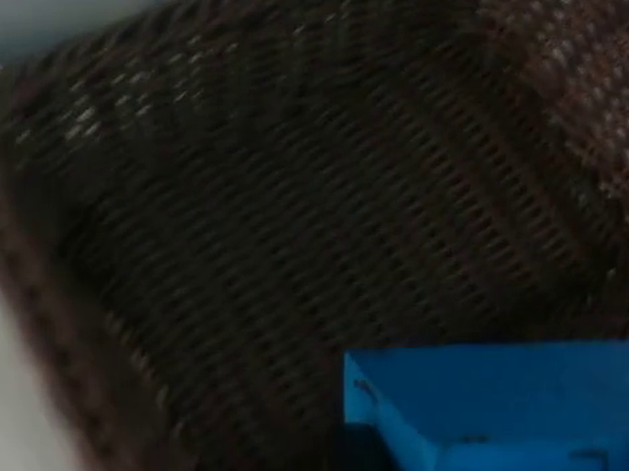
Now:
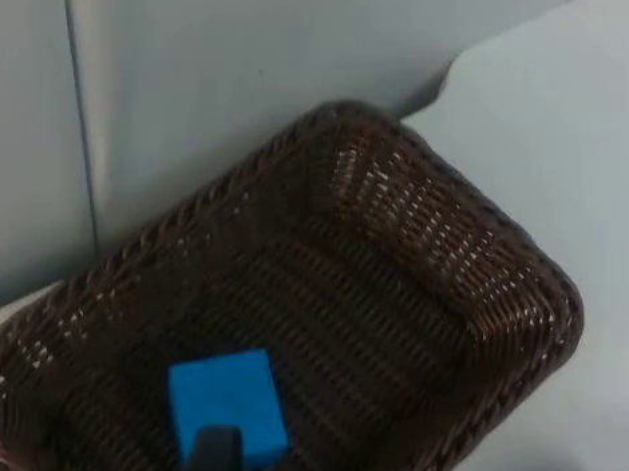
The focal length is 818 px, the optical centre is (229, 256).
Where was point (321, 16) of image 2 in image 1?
out of view
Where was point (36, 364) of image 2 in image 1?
[71, 132]
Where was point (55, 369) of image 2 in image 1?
[93, 149]
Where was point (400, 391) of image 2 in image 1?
[531, 283]
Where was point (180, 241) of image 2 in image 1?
[299, 6]
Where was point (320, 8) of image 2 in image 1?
out of view
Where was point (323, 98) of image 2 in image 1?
out of view
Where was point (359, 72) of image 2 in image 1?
out of view
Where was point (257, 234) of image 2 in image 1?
[382, 41]
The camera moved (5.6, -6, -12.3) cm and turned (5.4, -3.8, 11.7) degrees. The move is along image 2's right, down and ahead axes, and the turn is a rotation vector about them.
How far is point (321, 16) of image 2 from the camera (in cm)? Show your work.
Match in image 1: out of view, so can't triangulate
Estimated depth ≈ 45.3 cm
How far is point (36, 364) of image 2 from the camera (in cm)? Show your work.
Match in image 1: (71, 132)
Lens distortion: small
Corrected for the turn = (71, 132) rotated by (-5.4, 3.8, -11.7) degrees = (114, 239)
Parallax in y = 239 − 364 = -125 px
Pixels from centre = 239 − 256 = -17 px
Depth = (focal length × move down − pixels from centre × move ahead) ÷ parallax = (818 × (-6) − (-17) × (-12.3)) ÷ (-125) = (-4908 − 209.1) ÷ (-125) = -5117.1 ÷ (-125) = 40.9 cm
